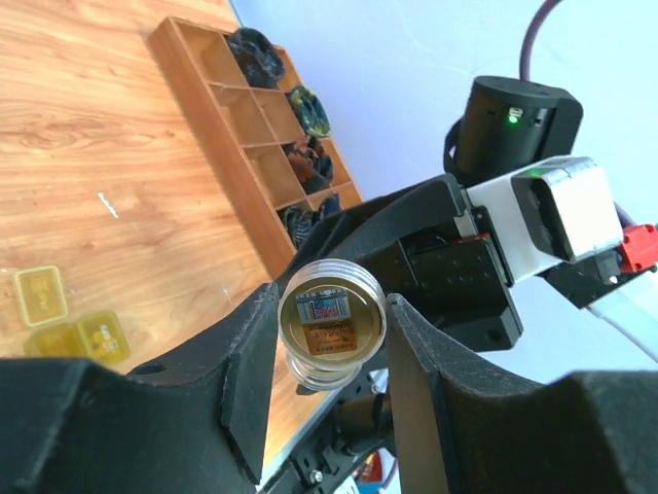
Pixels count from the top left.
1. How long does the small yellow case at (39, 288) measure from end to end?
Along its longest axis, the small yellow case at (39, 288) measures 40mm.
